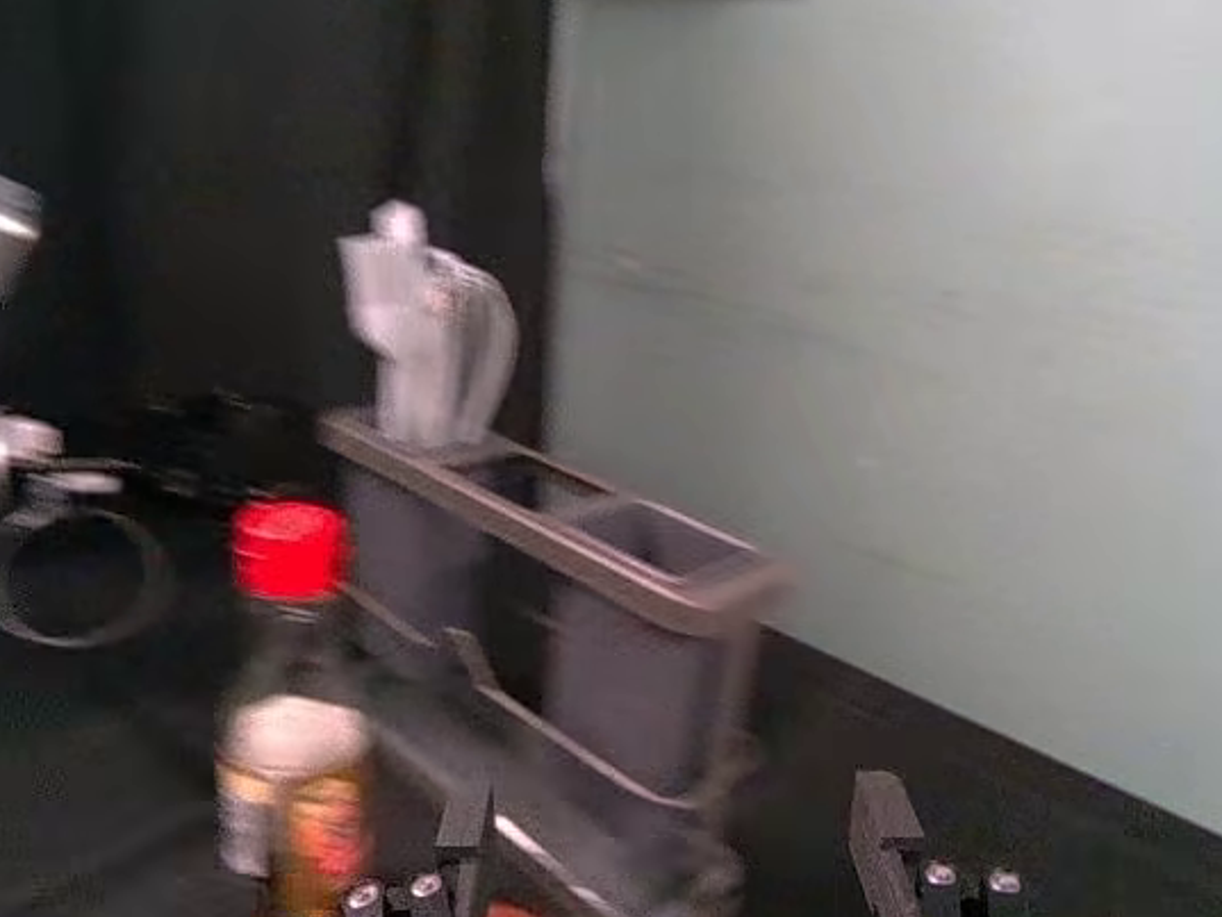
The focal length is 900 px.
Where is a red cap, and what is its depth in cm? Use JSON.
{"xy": [287, 547], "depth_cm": 28.0}
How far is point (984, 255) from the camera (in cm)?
76.3
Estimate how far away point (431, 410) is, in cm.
42.1
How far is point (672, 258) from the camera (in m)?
0.97
